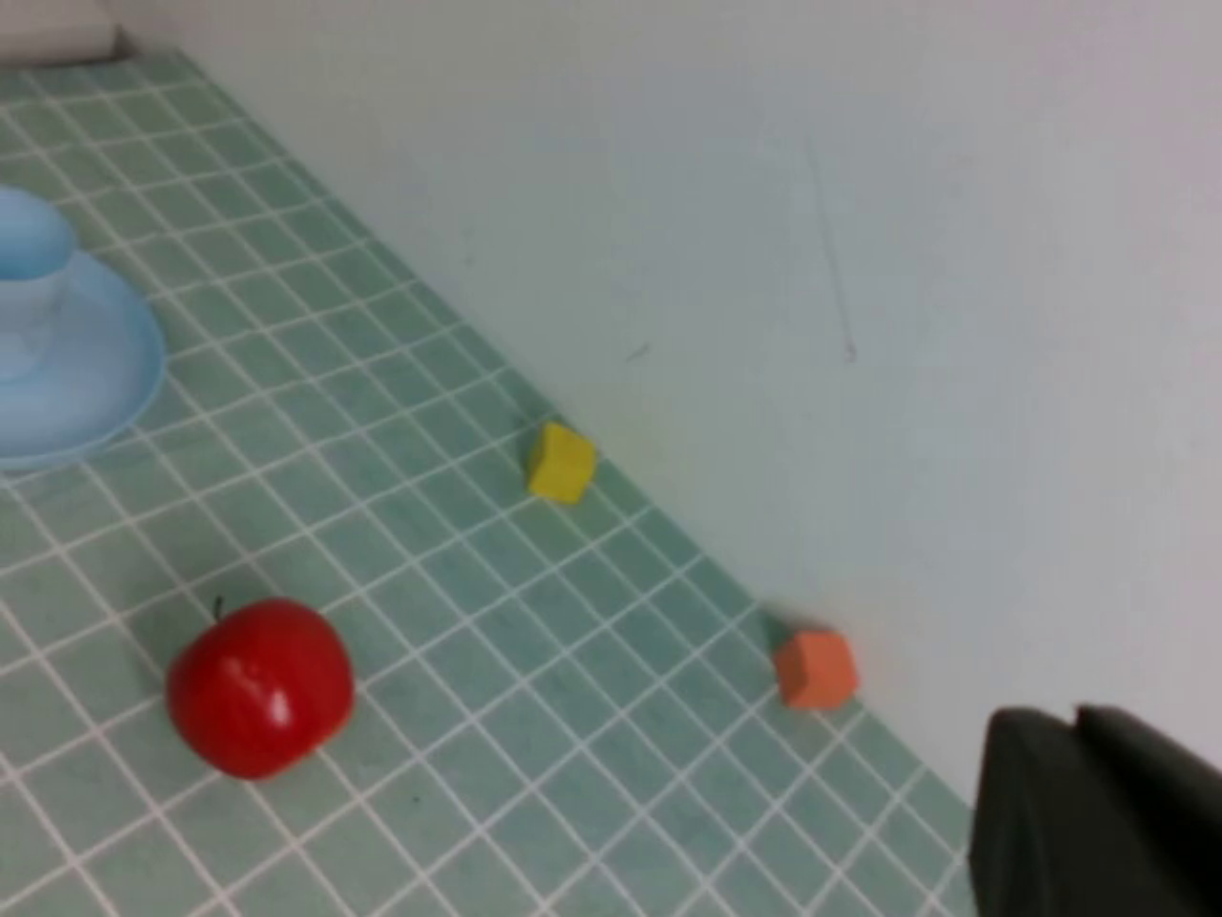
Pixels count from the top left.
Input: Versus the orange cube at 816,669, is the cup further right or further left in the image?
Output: Left
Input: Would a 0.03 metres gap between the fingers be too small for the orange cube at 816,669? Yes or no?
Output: Yes
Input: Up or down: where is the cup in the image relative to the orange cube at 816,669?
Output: Up
